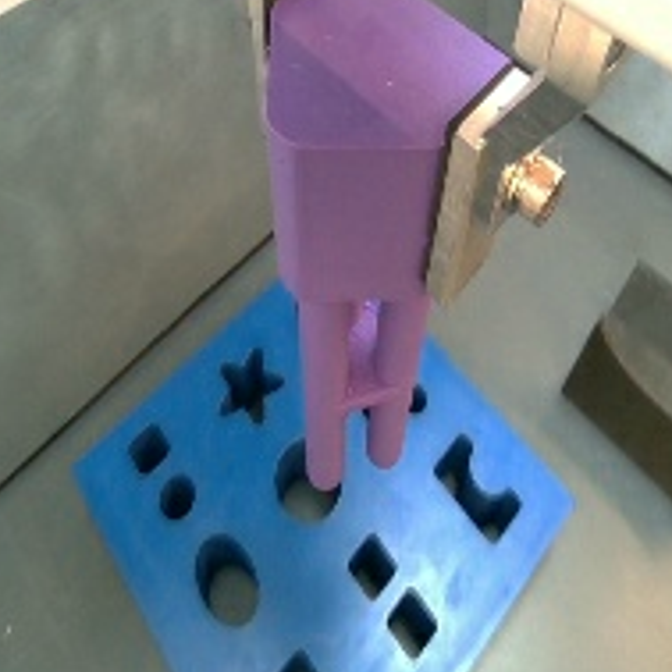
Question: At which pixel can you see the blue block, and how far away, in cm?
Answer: <300, 567>, 33.2 centimeters

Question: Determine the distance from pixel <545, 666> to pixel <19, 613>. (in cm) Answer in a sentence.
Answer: My estimate is 34.0 centimeters.

